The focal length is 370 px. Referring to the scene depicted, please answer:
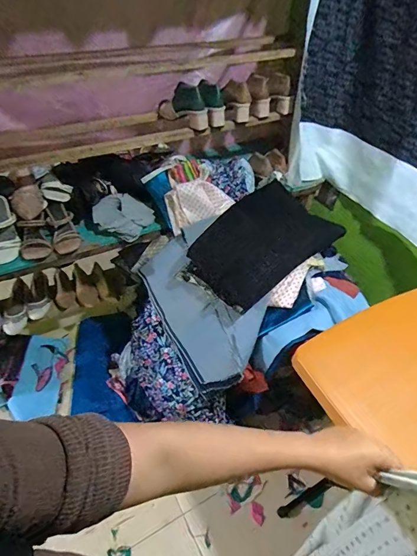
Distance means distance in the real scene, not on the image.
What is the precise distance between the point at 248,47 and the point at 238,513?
1596 mm

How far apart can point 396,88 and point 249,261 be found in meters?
0.716

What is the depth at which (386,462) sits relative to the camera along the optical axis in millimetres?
446

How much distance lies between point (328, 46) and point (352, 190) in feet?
1.604

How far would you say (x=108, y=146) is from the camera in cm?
114.4

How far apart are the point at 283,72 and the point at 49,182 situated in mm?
859

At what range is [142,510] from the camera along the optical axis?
1.147 meters

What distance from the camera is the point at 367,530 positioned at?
1.565ft

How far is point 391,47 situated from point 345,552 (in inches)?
51.17

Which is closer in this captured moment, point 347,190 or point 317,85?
point 317,85

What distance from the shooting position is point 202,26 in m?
1.319

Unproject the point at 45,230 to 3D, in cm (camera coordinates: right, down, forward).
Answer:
(-50.9, -14.9, 116.1)

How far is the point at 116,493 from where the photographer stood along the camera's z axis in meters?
0.295

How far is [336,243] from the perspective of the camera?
5.045 ft

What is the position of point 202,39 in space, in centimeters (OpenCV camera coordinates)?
(-2.0, -85.3, 132.4)

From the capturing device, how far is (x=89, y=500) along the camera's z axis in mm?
274

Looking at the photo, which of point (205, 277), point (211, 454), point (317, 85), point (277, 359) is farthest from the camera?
point (317, 85)

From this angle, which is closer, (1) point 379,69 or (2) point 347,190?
(1) point 379,69

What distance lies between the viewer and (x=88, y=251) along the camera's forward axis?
117.5cm

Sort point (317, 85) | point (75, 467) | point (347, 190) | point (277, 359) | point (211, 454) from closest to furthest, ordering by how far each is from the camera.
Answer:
point (75, 467)
point (211, 454)
point (277, 359)
point (317, 85)
point (347, 190)

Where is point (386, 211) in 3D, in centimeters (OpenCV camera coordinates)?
(63.1, -23.5, 131.4)

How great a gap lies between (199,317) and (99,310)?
2.085 feet

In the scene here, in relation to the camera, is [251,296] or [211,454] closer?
[211,454]
